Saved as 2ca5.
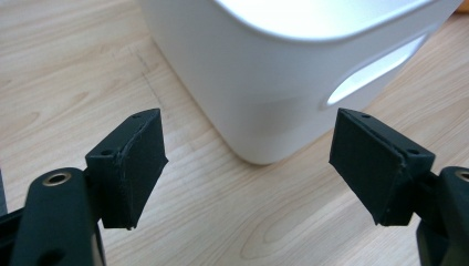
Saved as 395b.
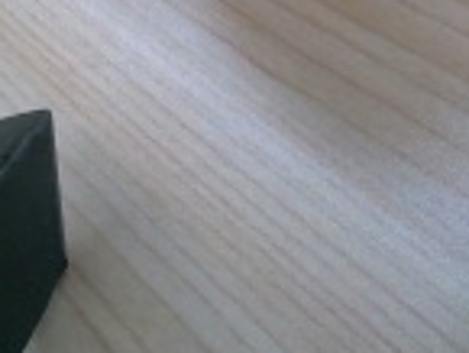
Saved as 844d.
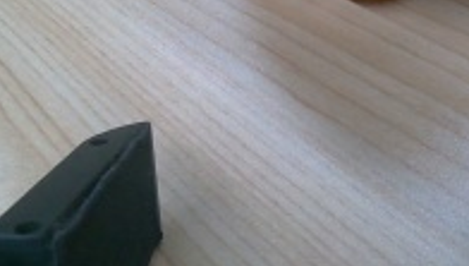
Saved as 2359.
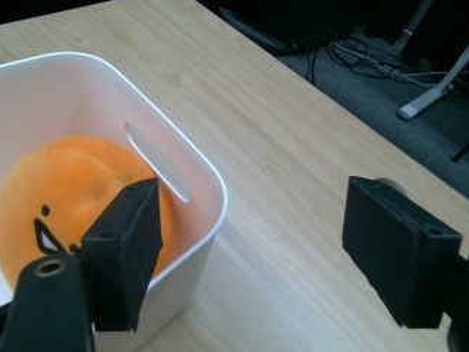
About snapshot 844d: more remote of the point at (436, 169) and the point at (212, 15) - the point at (212, 15)
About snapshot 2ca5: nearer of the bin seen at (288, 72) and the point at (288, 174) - the bin seen at (288, 72)
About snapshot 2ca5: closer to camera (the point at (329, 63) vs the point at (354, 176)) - the point at (354, 176)
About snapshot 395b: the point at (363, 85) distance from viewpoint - 11.8 centimeters
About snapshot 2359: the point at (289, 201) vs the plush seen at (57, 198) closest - the plush seen at (57, 198)
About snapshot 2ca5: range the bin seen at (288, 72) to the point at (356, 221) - 16.2 centimeters
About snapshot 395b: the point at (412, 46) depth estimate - 12.1 centimeters
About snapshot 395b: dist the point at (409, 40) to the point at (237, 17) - 3.1 centimeters
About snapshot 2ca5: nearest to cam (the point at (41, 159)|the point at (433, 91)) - the point at (41, 159)
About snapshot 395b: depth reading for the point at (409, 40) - 12.1 centimeters
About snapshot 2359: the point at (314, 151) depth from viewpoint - 42.0 centimeters
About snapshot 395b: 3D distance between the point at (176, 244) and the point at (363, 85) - 4.1 centimeters
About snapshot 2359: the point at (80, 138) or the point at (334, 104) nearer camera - the point at (80, 138)
